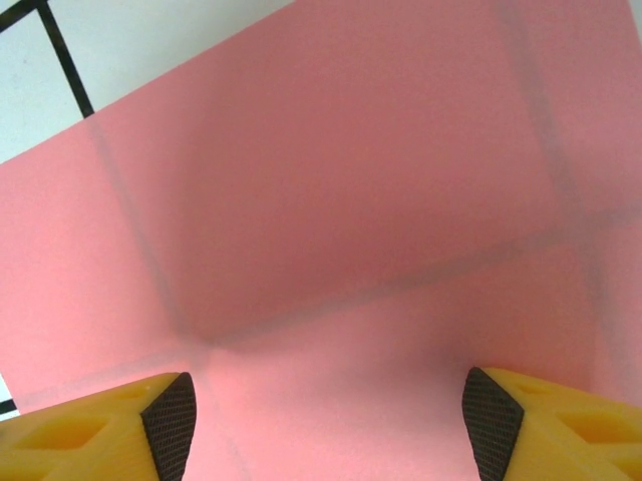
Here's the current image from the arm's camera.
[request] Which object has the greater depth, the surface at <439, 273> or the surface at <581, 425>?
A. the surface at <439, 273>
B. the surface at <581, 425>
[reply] A
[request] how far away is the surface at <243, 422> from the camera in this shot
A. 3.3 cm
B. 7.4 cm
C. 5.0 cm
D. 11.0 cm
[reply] D
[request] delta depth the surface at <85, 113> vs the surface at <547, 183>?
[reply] 2.2 cm
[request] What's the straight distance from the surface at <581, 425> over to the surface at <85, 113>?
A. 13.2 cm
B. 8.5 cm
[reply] A
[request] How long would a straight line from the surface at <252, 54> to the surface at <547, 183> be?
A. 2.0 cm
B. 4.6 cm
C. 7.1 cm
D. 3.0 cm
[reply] C
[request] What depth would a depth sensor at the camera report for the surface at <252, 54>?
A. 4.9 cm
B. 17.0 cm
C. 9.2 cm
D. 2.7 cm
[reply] C
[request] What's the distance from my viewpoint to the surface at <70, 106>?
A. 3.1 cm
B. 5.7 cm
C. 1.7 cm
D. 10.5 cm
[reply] D
